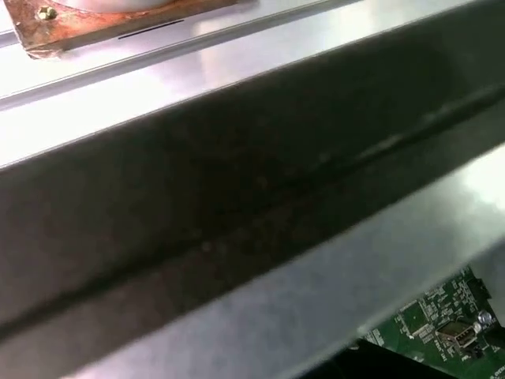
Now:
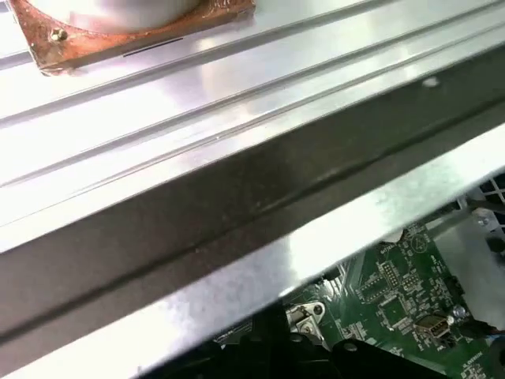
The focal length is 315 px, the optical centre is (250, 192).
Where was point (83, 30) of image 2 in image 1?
[74, 9]
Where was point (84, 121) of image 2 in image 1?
[77, 109]
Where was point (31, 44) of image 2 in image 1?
[16, 23]
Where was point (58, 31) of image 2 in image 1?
[46, 10]
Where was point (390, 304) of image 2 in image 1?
[410, 309]
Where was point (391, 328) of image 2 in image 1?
[411, 335]
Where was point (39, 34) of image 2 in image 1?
[25, 12]
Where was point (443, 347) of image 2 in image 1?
[468, 356]
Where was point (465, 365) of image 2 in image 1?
[492, 377]
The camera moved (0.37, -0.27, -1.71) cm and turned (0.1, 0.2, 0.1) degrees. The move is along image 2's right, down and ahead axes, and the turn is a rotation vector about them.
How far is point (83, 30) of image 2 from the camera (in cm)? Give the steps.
Same point in image 1: (74, 9)
Lens distortion: small
With the camera's turn undone = (74, 9) rotated by (-0.1, -0.2, -0.1) degrees = (72, 10)
Parallax in y = 10 - 30 = -20 px
Pixels from centre = 10 - 192 = -182 px
Depth = (focal length * move down - pixels from centre * move ahead) / parallax = (315 * (-0.27) - (-182) * (-1.71)) / (-20) = (-85.05 - 311.22) / (-20) = -396.27 / (-20) = 19.8 cm
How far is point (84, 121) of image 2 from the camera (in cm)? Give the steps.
Same point in image 1: (77, 109)
Lens distortion: small
With the camera's turn undone = (77, 109) rotated by (-0.1, -0.2, -0.1) degrees = (76, 110)
Parallax in y = 110 - 121 = -11 px
Pixels from centre = 110 - 192 = -82 px
Depth = (focal length * move down - pixels from centre * move ahead) / parallax = (315 * (-0.27) - (-82) * (-1.71)) / (-11) = (-85.05 - 140.22) / (-11) = -225.27 / (-11) = 20.5 cm
